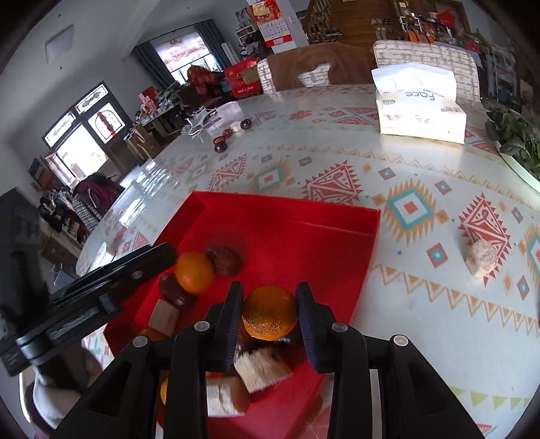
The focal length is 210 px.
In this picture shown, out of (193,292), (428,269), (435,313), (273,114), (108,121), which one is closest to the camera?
(435,313)

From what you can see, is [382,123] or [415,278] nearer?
[415,278]

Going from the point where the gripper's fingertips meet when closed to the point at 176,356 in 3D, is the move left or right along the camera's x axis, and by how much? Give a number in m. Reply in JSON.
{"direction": "left", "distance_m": 0.030}

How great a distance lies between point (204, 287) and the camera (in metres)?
0.175

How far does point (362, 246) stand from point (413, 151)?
0.549 feet

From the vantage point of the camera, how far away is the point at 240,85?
7.085 feet

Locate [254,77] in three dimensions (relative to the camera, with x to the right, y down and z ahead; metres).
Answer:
(-0.155, -1.925, 2.027)

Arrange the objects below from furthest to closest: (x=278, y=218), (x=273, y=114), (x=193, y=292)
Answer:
(x=273, y=114) > (x=278, y=218) > (x=193, y=292)

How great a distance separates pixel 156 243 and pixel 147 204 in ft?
0.760

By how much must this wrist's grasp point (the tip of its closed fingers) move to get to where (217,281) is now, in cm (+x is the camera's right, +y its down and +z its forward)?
(-5.0, 1.1, 7.0)

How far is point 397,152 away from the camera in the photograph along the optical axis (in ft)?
0.703

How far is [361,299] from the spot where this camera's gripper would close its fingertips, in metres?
0.073

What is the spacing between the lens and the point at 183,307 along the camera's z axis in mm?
182

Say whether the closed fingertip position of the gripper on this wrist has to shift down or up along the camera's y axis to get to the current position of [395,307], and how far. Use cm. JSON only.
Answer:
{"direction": "down", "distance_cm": 1.8}

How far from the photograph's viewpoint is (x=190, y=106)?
9.073ft

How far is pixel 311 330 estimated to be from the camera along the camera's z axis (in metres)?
0.070

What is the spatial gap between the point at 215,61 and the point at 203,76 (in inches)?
129.72

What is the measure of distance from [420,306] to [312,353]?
0.111 metres

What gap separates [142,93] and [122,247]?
433.3 centimetres

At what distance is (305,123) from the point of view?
34.5 cm

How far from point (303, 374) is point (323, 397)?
2.4cm

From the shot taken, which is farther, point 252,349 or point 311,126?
point 311,126

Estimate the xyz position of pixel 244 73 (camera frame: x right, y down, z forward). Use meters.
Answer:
(-0.274, -1.991, 2.019)

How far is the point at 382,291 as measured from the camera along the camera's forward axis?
0.137 meters

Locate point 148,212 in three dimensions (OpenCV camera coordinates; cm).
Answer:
(-24.6, -4.3, 37.9)

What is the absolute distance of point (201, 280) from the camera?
0.563ft

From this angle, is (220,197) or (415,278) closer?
(415,278)
